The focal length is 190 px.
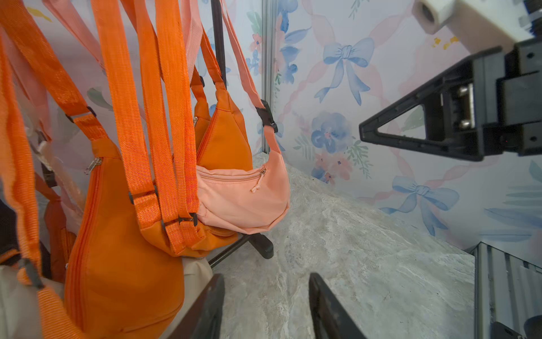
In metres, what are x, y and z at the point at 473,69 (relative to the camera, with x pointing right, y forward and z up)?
(0.132, 0.121, 0.062)

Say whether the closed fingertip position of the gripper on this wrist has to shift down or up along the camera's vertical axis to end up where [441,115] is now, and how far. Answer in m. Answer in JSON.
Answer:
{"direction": "up", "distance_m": 0.094}

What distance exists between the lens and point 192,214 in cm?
26.0

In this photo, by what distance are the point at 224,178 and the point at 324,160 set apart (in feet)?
1.481

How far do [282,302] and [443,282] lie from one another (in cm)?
34.3

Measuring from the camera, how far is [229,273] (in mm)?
402

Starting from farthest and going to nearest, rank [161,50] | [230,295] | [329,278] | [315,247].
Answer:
[315,247] → [329,278] → [230,295] → [161,50]

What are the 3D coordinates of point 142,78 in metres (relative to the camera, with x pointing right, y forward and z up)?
(-0.158, 0.241, 0.112)

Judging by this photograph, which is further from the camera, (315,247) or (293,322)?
(315,247)

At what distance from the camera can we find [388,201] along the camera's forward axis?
0.602 metres

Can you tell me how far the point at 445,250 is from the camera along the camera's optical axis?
0.461 metres

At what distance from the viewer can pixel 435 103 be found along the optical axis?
0.152 meters

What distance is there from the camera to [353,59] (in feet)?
1.721

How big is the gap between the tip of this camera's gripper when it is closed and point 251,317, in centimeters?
31.4

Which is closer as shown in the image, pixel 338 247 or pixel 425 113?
pixel 425 113

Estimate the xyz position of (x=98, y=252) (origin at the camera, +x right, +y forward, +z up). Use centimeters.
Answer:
(-22.5, 25.3, -10.1)

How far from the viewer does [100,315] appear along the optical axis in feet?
0.641

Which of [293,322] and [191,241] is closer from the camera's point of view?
[191,241]

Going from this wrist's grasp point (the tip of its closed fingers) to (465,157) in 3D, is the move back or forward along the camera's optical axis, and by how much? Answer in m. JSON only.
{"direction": "forward", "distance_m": 0.037}

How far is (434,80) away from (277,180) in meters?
0.316

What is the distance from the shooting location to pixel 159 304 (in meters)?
0.251

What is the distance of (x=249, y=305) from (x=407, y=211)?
1.717ft

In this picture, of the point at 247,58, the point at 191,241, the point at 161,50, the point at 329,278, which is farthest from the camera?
the point at 247,58

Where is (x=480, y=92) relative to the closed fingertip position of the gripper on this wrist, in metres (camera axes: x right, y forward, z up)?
(0.137, 0.026, 0.098)

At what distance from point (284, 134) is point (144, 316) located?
2.298ft

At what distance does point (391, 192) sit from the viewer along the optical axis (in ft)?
1.927

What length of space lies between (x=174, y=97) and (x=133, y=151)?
0.255 feet
